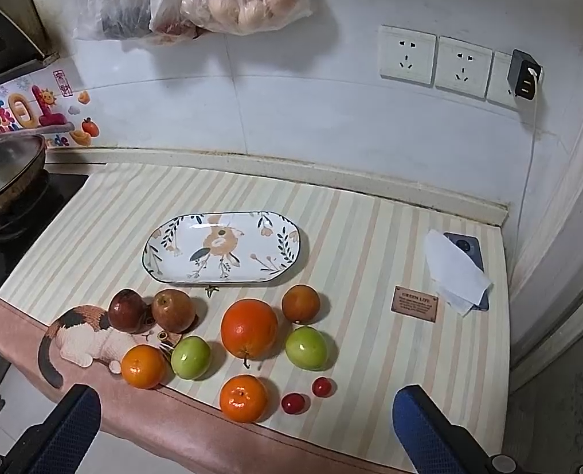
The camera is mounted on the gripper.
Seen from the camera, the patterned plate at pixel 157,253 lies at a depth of 60 centimeters.
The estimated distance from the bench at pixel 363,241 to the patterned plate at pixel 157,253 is 37 centimeters.
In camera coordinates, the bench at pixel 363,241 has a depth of 61 centimeters.
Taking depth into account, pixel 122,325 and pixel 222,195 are 34 centimeters apart.
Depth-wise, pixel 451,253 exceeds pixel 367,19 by 9 centimeters.
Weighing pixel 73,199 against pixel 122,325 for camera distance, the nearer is pixel 122,325.
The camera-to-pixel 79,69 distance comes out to 65 centimeters.
